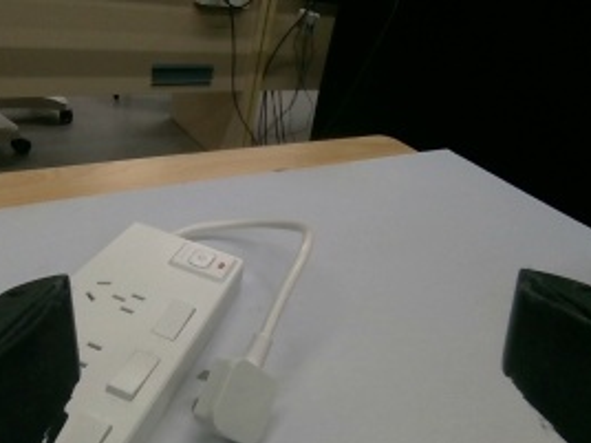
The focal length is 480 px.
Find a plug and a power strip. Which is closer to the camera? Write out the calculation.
Plug: pixel (232, 408), depth: about 22.3 cm
Power strip: pixel (153, 289), depth: about 28.6 cm
Compare the depths: 22.3 < 28.6
Answer: plug
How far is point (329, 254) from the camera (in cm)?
39.4
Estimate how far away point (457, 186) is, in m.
0.552
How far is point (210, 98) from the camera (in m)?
1.866
